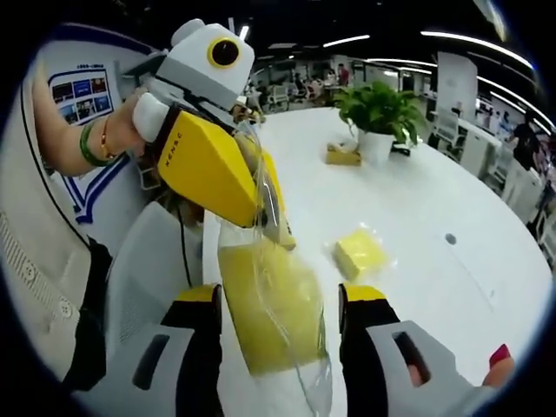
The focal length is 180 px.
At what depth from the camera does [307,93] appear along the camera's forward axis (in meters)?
4.887

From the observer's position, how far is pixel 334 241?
0.393 meters

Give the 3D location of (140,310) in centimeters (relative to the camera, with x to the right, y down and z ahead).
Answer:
(-24.9, 18.8, 21.7)

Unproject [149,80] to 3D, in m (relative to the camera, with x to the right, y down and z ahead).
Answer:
(-0.090, -0.087, 0.080)

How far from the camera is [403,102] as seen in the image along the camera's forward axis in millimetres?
464

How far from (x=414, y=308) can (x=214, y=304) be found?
1.153ft

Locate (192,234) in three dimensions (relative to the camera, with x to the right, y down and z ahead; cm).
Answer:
(-22.7, 7.7, 43.8)

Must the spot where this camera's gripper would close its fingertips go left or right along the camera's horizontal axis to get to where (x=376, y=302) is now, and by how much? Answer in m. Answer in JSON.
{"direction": "right", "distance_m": 0.039}

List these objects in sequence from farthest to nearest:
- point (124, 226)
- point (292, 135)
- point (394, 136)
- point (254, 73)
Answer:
point (254, 73) > point (124, 226) > point (292, 135) > point (394, 136)

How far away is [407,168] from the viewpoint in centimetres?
60.0

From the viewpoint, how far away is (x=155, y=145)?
0.065 m

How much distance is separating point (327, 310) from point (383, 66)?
606.3cm

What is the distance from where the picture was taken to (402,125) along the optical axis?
0.502 metres

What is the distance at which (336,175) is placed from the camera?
1.983ft

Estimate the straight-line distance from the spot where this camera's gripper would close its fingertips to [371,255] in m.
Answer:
0.242

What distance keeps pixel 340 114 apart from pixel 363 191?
1.218 feet

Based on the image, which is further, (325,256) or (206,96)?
(325,256)

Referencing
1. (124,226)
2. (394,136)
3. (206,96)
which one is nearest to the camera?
(206,96)

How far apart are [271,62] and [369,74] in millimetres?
3020

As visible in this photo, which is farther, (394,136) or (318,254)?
(394,136)

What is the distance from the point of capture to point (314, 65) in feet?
14.176

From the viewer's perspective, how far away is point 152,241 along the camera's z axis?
0.306 meters

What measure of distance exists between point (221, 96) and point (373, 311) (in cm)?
18.1

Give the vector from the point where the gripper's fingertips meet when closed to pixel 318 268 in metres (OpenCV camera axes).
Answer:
(0.066, 0.071, 0.219)

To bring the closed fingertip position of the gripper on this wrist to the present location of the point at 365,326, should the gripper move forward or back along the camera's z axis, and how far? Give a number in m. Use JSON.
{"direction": "back", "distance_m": 0.067}
